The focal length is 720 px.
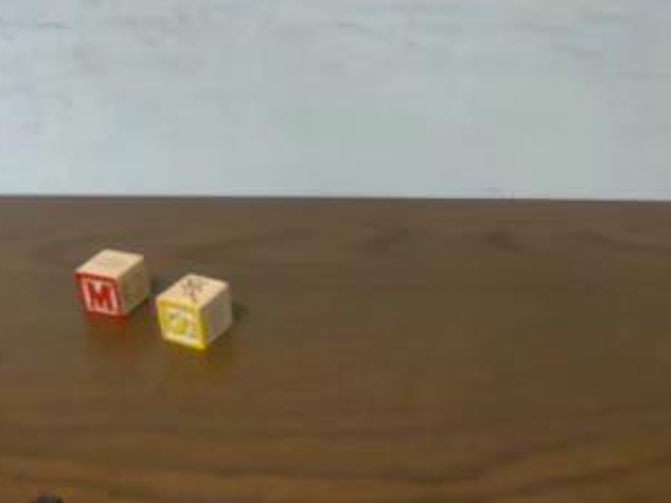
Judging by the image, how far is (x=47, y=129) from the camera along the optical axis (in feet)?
1.996

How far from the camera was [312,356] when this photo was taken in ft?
1.359

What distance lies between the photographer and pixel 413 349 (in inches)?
16.38

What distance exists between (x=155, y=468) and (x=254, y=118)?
32.7 centimetres

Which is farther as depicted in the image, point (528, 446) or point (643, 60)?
point (643, 60)

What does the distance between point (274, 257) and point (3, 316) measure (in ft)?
0.577

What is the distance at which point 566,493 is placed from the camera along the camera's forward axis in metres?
0.310

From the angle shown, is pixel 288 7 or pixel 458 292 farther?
pixel 288 7

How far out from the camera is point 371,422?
14.17 inches

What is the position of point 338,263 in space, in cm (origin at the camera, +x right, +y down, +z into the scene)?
(0.4, 0.9, 51.2)

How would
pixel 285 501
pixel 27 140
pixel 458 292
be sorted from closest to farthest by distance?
1. pixel 285 501
2. pixel 458 292
3. pixel 27 140

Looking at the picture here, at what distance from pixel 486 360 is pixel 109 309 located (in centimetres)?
23.0

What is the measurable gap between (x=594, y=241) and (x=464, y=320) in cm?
15.7

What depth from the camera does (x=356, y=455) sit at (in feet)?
1.117

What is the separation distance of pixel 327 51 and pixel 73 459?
0.351 meters

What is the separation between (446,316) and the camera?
1.465 feet

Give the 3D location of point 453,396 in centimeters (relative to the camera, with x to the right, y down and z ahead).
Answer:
(6.4, 7.8, 37.6)

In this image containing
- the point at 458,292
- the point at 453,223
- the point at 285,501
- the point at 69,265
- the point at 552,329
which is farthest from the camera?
the point at 453,223

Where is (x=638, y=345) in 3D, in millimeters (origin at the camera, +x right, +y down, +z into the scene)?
(182, 56, 409)

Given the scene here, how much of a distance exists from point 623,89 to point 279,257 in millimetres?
302

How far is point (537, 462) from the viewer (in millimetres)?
328

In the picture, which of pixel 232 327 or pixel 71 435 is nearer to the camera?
pixel 71 435

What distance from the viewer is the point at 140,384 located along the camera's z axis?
0.399 m
